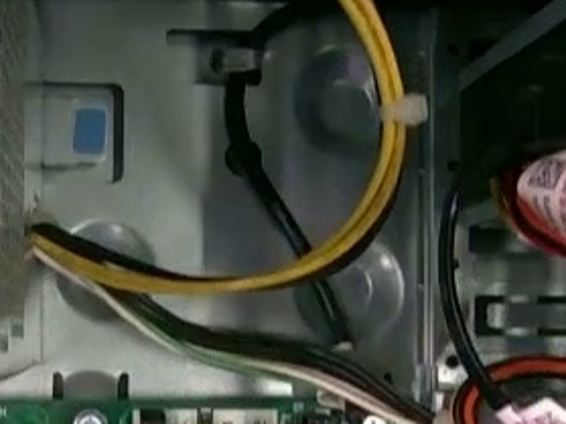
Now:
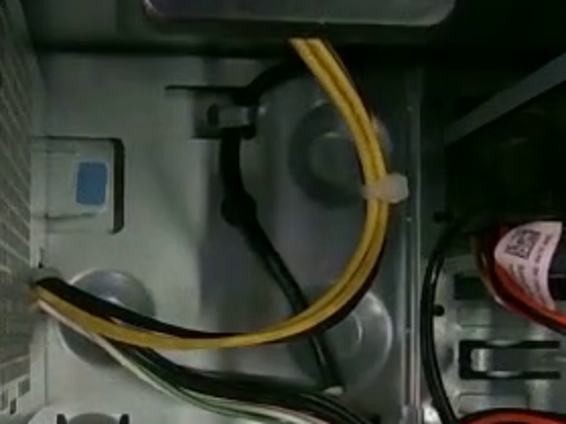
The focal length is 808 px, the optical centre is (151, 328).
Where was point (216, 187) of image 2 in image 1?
[219, 135]
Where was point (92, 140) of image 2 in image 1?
[90, 87]
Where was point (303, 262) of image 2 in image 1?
[309, 210]
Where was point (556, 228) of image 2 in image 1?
out of view
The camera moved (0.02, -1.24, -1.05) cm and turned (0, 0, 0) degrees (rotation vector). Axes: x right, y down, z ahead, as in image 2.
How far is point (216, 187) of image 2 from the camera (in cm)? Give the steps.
Match in image 1: (219, 135)
Lens distortion: small
Corrected for the turn = (219, 135) rotated by (0, 0, 0) degrees = (219, 135)
Parallax in y = 135 − 187 = -52 px
Pixels from centre = 135 − 328 = -193 px
Depth = (focal length × move down − pixels from centre × move ahead) / parallax = (808 × (-1.24) − (-193) × (-1.05)) / (-52) = (-1001.92 − 202.65) / (-52) = -1204.57 / (-52) = 23.2 cm
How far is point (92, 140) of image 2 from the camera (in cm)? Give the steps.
Match in image 1: (90, 87)
Lens distortion: small
Corrected for the turn = (90, 87) rotated by (0, 0, 0) degrees = (90, 87)
Parallax in y = 87 − 140 = -53 px
Pixels from centre = 87 − 328 = -241 px
Depth = (focal length × move down − pixels from centre × move ahead) / parallax = (808 × (-1.24) − (-241) × (-1.05)) / (-53) = (-1001.92 − 253.05) / (-53) = -1254.97 / (-53) = 23.7 cm
